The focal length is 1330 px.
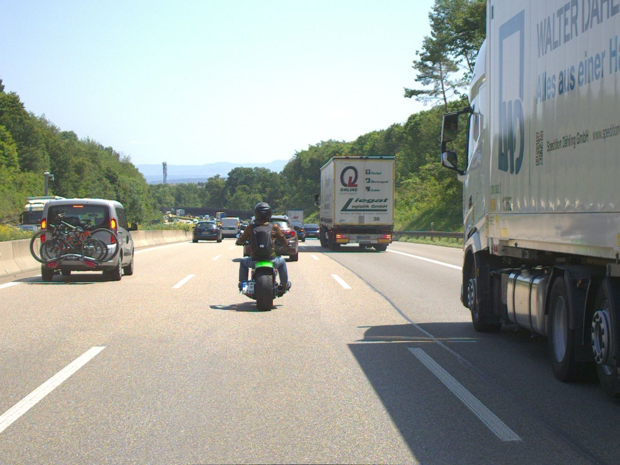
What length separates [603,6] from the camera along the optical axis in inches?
415

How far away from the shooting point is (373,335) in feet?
53.7

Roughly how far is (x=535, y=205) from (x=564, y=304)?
1442 millimetres

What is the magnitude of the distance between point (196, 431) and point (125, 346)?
231 inches

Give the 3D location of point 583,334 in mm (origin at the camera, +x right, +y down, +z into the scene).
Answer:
(2342, 868, 11418)

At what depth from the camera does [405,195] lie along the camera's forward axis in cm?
5450

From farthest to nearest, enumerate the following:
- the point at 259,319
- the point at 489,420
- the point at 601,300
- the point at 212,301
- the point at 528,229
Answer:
the point at 212,301
the point at 259,319
the point at 528,229
the point at 601,300
the point at 489,420

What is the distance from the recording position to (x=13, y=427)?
9.28 metres

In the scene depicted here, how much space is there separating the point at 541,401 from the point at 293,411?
2.12 metres

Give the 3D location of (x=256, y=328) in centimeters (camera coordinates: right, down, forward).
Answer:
(-69, 125, 1729)

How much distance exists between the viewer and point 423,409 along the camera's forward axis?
10.4 m

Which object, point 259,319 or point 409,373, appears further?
point 259,319

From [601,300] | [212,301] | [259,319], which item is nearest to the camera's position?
[601,300]

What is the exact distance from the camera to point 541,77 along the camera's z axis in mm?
13040

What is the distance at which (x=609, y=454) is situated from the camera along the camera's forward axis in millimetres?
8535

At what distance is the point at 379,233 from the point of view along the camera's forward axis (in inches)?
2162

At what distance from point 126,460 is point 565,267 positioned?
714 centimetres

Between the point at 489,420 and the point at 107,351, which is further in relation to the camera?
the point at 107,351

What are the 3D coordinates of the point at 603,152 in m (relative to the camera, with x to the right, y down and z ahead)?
(2.30, -0.63, 10.46)

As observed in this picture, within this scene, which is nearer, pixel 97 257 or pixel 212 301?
pixel 212 301

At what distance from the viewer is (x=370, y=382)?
1184cm

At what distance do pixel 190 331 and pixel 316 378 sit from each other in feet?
15.9

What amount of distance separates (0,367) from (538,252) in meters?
5.47
